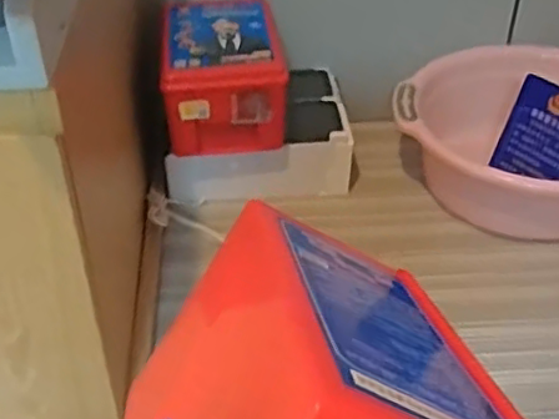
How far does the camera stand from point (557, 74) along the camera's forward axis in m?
0.923

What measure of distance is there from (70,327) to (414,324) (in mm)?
334

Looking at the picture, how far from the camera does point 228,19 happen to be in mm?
877

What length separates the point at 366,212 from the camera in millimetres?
904

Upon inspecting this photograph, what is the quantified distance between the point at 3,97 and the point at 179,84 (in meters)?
0.365

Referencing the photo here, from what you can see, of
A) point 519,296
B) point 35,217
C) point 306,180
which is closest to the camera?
point 35,217

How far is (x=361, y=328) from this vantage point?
25.2 centimetres

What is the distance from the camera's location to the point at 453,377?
262 millimetres

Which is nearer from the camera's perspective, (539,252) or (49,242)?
(49,242)

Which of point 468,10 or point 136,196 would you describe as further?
point 468,10

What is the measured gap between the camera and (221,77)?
79.2cm

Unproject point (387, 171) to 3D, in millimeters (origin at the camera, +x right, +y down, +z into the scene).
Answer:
(144, -50, 979)

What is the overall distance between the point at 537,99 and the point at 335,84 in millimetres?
258

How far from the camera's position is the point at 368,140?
1015 mm

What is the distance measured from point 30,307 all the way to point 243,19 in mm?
473

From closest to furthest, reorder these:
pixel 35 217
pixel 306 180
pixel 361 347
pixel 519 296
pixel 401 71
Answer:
1. pixel 361 347
2. pixel 35 217
3. pixel 519 296
4. pixel 306 180
5. pixel 401 71

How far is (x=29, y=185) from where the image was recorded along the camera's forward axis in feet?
1.515

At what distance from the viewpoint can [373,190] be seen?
37.24 inches

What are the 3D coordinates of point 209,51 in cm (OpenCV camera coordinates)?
(-7.9, -17.5, 81.5)

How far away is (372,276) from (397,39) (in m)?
0.711

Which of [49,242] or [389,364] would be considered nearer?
[389,364]

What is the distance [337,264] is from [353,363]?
4.19 inches

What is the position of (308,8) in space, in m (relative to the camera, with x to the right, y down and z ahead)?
(0.039, -0.271, 0.993)
